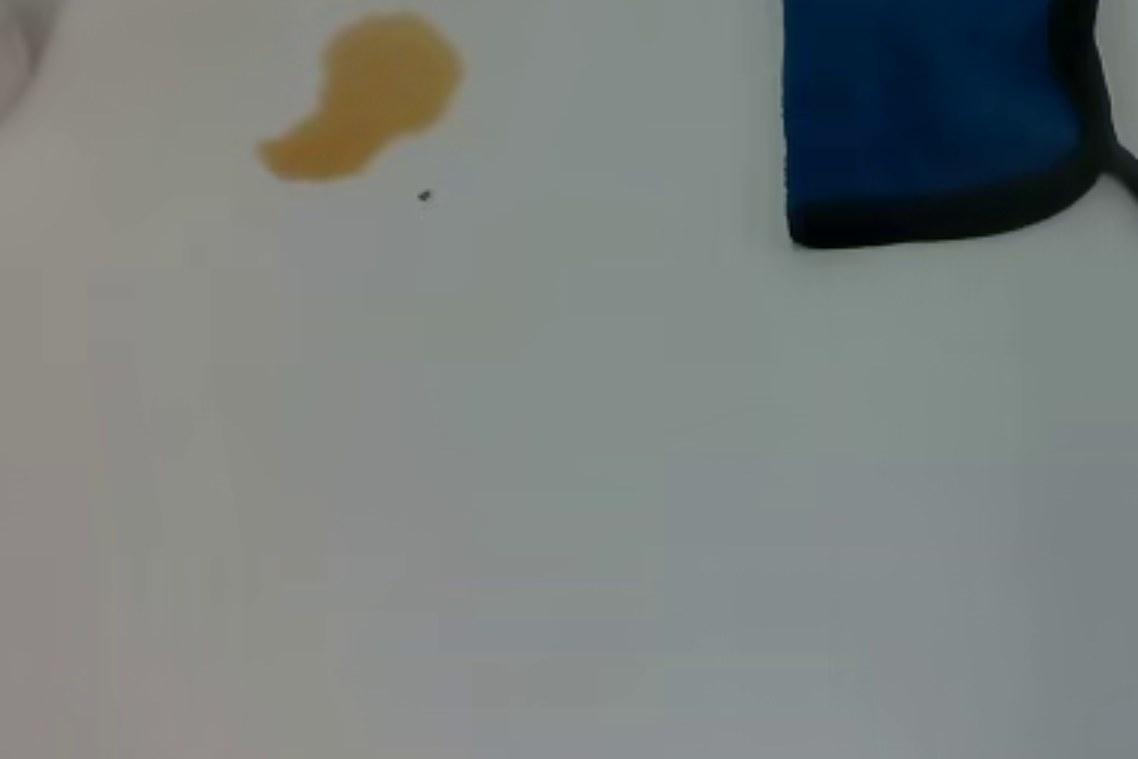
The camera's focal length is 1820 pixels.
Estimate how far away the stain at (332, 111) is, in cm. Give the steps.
Real span ≈ 7.3 cm
Edges: (263, 156), (445, 40)
Span in pixels = √((445 − 263)² + (156 − 40)²) = 216 px
Depth = focal length × real span / span in pixels = 1820 × 7.3 / 216 = 61.5 cm
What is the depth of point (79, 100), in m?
0.626
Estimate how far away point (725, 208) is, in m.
0.586
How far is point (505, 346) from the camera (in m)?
0.564
